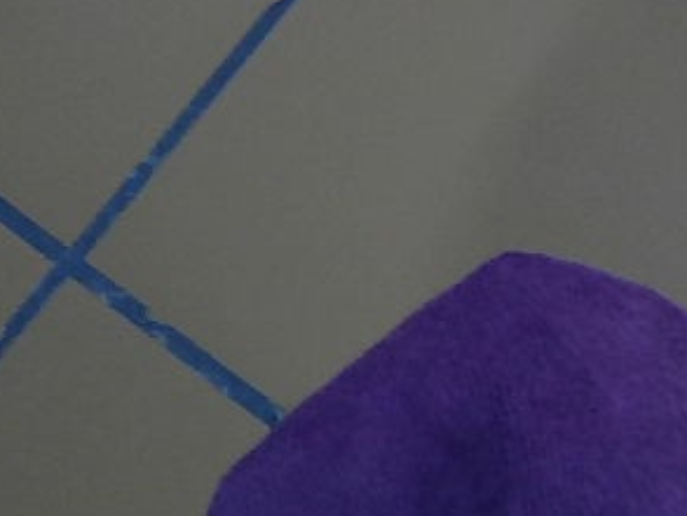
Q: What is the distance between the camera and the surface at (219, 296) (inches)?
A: It's roughly 19.8 inches from the lens.
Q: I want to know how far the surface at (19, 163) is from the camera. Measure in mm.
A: About 545 millimetres.
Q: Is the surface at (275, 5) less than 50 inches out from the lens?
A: yes
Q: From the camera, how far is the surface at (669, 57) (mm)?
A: About 502 millimetres.
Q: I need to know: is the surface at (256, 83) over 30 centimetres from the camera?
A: yes
